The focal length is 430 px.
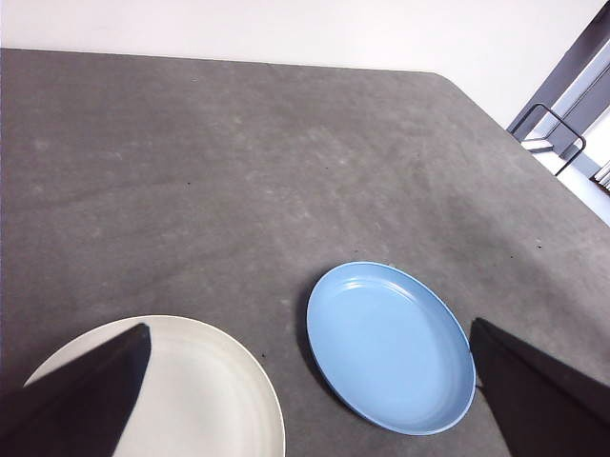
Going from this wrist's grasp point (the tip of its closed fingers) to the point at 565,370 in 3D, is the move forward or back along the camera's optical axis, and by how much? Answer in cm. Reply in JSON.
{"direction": "back", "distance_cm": 3.2}

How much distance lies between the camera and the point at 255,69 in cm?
80.3

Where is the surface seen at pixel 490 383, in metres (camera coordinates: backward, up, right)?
(-0.109, -0.039, 0.045)

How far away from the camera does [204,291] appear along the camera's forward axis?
17.58 inches

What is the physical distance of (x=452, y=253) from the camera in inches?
25.43

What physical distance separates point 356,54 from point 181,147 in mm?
531

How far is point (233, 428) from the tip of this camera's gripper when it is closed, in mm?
289

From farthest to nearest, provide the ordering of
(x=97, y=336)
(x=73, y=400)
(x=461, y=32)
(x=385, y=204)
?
1. (x=461, y=32)
2. (x=385, y=204)
3. (x=97, y=336)
4. (x=73, y=400)

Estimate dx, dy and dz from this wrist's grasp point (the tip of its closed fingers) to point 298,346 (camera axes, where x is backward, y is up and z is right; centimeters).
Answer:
(-32.0, -9.1, -1.5)

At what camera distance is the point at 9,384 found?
13.00 inches

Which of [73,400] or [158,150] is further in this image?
[158,150]

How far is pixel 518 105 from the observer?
1536 millimetres

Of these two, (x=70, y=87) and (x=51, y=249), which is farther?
(x=70, y=87)

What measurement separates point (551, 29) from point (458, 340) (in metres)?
1.156

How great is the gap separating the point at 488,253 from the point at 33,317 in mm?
601

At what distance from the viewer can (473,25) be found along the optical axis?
3.500ft

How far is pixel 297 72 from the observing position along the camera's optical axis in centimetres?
85.2

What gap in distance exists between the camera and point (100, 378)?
9.8 centimetres

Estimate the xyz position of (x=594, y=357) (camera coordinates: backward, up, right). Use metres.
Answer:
(-0.607, -0.180, 0.394)

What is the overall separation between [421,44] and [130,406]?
1.080 m

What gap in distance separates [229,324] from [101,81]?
413 millimetres

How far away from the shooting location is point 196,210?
517 mm

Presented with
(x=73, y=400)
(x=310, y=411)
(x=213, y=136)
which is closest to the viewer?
(x=73, y=400)

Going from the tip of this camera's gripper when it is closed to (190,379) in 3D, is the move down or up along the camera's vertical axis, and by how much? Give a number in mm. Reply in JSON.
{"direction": "down", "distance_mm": 103}

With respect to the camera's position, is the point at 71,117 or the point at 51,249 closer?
the point at 51,249

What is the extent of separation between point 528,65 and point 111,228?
1354mm

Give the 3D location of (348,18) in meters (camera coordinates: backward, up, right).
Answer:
(-0.857, 0.416, 0.071)
